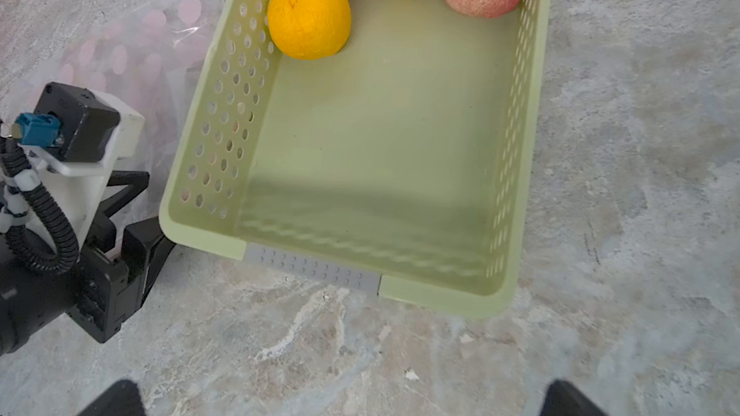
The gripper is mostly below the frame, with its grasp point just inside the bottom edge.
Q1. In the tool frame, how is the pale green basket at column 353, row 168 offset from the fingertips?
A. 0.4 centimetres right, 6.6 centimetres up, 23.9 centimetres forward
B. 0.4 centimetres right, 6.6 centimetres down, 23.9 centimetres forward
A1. B. 0.4 centimetres right, 6.6 centimetres down, 23.9 centimetres forward

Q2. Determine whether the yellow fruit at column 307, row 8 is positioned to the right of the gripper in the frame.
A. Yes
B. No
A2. B. No

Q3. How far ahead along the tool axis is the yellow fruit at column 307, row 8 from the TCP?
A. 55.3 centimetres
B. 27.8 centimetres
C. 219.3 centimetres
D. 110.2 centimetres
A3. B. 27.8 centimetres

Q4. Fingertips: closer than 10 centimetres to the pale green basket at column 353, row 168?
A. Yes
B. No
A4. B. No

